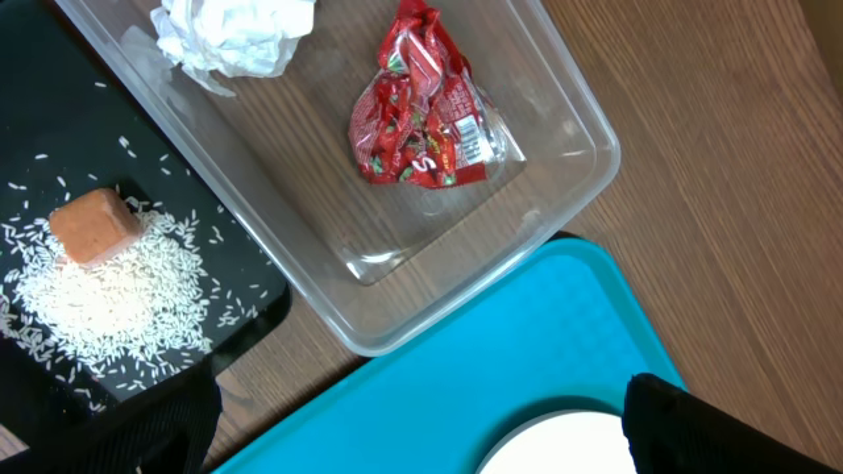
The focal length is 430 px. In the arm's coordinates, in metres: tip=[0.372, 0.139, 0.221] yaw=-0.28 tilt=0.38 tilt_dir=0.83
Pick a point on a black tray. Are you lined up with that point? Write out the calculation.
Black tray: at (69, 117)
Going straight down, the gripper lands at: (367, 248)
Offset right in the picture ≈ -0.191 m
Offset up in the picture ≈ 0.088 m
Picture right, in the arm's axes = (cos(yaw), sin(yaw)) = (cos(-0.28), sin(-0.28)) = (0.961, -0.276)
Picture up, in the arm's axes = (-sin(yaw), cos(yaw)) = (0.276, 0.961)
Move = offset right × picture right + offset up × picture up = -0.191 × (0.961, -0.276) + 0.088 × (0.276, 0.961) = (-0.159, 0.137) m
Target = tip + move = (0.372, 0.139) + (-0.159, 0.137) = (0.213, 0.276) m
Distance to move = √((-0.159)² + 0.137²) = 0.210 m
Lined up (within 0.02 m)? 0.210 ≥ 0.02, so no
